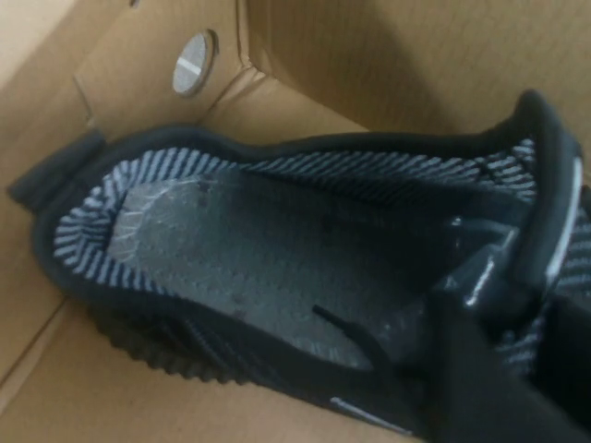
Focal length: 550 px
### Out of the point at (183, 44) and the point at (422, 282), which is closer in?
The point at (422, 282)

### How much more depth does the point at (210, 314) have than the point at (573, 311)? (Unit: centimeters)
4.5 cm

### Given the point at (434, 334) and the point at (71, 114), return the one closer to the camera.
The point at (434, 334)

### Next, the distance between the point at (101, 209) and the point at (434, 334). (Unit: centimeters)
10.8 cm

### Tell me how far into the scene the point at (101, 209) sits, measured from the camera. (Unit: centimeters)
16.8 cm

